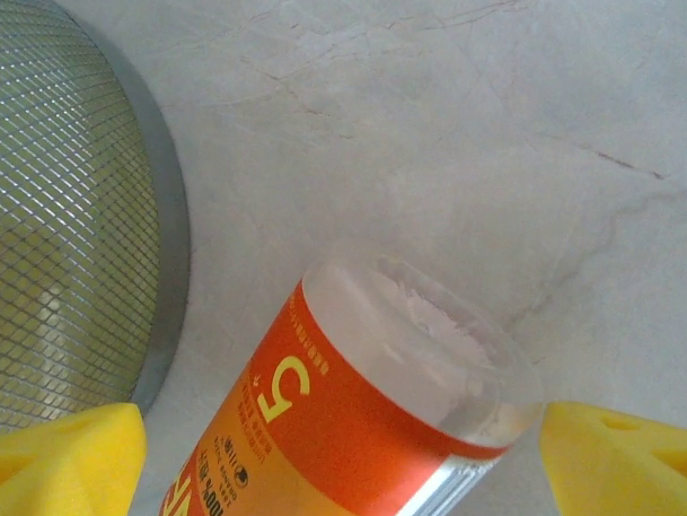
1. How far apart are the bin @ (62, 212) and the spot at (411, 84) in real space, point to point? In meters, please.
They're about 0.104 m apart.
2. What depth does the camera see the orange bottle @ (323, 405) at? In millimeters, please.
84 mm.
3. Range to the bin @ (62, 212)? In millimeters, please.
Around 108 mm.
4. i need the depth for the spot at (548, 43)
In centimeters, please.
Estimated at 12.6 cm.
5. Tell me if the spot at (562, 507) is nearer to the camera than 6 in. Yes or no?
Yes.
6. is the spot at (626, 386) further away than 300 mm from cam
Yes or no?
No.
